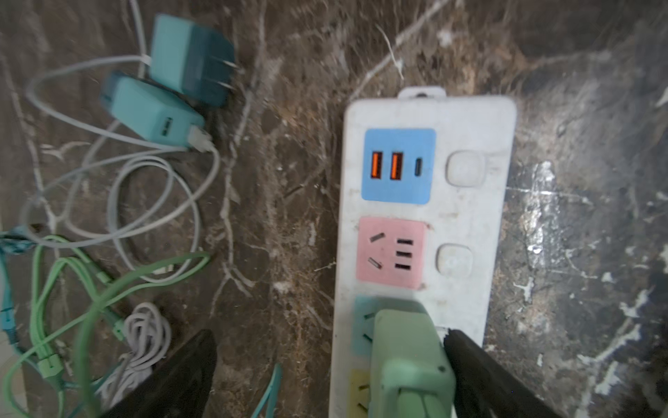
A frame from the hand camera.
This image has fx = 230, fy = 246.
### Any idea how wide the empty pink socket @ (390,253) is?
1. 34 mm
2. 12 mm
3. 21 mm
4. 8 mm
1

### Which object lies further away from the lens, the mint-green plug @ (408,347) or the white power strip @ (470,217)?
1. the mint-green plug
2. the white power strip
2

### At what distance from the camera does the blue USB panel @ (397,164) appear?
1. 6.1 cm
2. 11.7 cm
2

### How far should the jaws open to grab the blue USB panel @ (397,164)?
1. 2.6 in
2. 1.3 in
2

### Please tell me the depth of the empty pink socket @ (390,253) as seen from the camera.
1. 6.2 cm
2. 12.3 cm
2

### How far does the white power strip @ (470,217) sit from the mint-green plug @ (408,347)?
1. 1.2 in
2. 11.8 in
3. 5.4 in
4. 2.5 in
4

